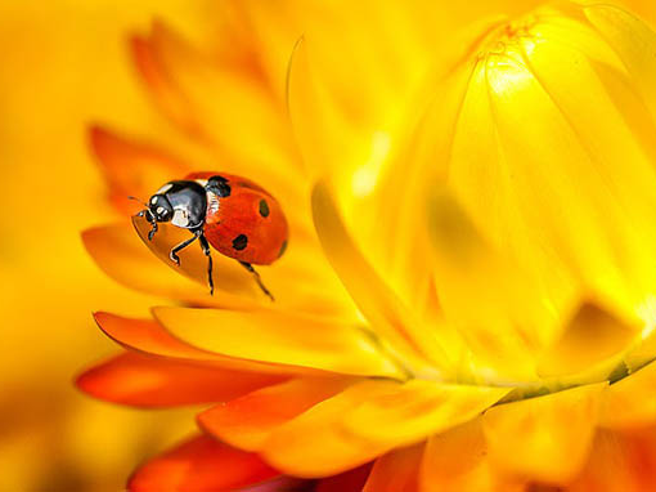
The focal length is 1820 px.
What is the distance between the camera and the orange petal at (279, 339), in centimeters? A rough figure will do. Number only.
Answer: 8
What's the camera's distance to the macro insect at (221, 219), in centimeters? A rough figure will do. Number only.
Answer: 8
